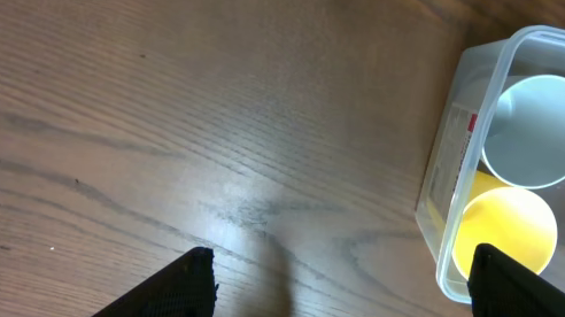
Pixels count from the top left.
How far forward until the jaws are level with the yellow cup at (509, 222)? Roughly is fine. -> 15cm
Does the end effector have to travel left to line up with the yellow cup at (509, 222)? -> No
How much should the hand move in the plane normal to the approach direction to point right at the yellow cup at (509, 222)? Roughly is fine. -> 13cm right, then 11cm down
